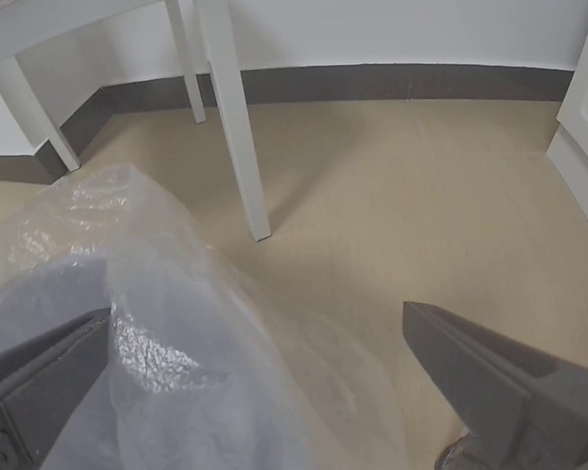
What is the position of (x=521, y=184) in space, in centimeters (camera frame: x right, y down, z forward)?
(42.0, -7.0, 48.6)

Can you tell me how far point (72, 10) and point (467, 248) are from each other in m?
0.54

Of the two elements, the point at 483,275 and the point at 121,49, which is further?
the point at 121,49

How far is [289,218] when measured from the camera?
0.49m

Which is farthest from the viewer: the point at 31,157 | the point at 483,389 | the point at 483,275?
the point at 31,157

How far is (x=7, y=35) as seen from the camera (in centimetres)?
13.0

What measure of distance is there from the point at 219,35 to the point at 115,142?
570 millimetres

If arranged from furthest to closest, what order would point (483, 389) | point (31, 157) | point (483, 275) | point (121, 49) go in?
point (121, 49) > point (31, 157) > point (483, 275) > point (483, 389)

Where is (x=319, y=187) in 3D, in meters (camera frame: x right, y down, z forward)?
(0.045, -0.080, 0.519)

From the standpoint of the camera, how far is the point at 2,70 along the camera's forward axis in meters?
0.36

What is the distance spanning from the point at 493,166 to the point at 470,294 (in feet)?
0.91

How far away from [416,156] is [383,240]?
0.675 ft

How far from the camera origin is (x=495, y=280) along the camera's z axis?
39.8cm

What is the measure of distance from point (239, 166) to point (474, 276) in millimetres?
355

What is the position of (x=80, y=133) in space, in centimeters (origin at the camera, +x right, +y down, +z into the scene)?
(-52.8, -22.8, 60.4)

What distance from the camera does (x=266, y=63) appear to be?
0.60 metres

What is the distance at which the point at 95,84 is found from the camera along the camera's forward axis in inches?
24.47

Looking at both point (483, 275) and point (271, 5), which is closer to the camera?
point (483, 275)

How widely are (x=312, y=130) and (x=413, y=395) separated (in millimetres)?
501

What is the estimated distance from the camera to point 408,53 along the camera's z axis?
1.858 feet

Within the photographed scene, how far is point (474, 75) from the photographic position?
1.930 ft

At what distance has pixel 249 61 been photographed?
1.966 feet

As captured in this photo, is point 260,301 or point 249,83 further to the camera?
point 249,83
